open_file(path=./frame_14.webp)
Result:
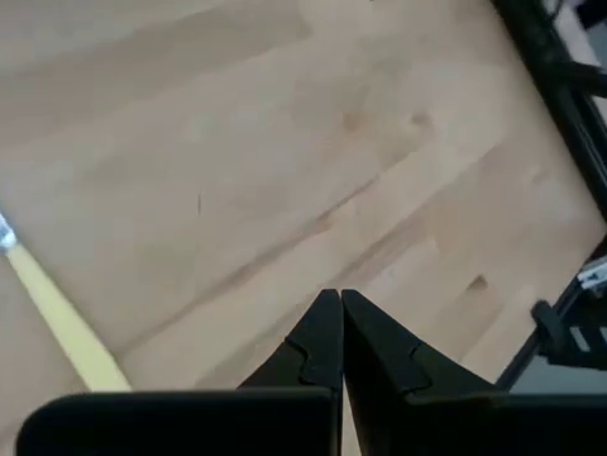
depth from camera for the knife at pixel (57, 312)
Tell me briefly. Close to 23.7 cm.
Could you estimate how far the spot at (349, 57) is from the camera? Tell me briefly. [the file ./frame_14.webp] 38.4 cm.
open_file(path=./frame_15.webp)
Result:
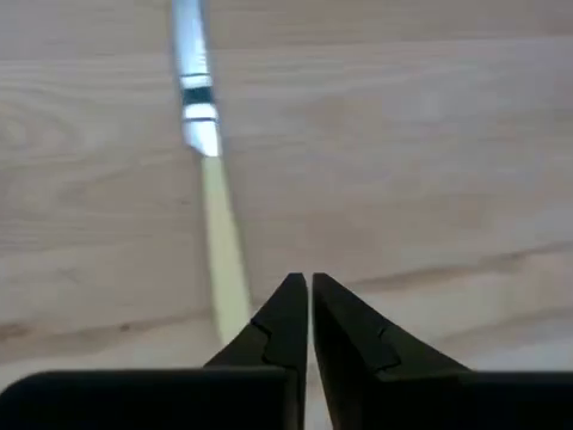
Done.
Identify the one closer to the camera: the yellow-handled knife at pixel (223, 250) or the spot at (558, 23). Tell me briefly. Going with the yellow-handled knife at pixel (223, 250).
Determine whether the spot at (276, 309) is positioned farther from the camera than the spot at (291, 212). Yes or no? No
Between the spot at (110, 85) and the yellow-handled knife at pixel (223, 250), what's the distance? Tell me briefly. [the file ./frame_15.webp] 10.5 cm
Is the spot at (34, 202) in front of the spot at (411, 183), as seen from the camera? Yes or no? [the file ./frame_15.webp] Yes
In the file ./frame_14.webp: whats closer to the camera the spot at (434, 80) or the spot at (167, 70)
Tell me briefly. The spot at (167, 70), by the look of it.
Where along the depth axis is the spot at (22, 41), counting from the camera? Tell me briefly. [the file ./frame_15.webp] 18.0 cm.
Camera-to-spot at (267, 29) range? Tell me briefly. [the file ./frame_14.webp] Roughly 34.7 cm from the viewpoint.
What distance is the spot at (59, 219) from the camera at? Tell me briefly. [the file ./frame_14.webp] 24.9 cm from the camera.
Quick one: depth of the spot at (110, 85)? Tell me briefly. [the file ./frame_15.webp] It's about 19.2 cm away.
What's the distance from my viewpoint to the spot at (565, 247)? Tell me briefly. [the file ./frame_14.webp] It's about 49.2 cm away.
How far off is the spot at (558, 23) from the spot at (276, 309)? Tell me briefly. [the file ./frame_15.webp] 28.4 cm or so.
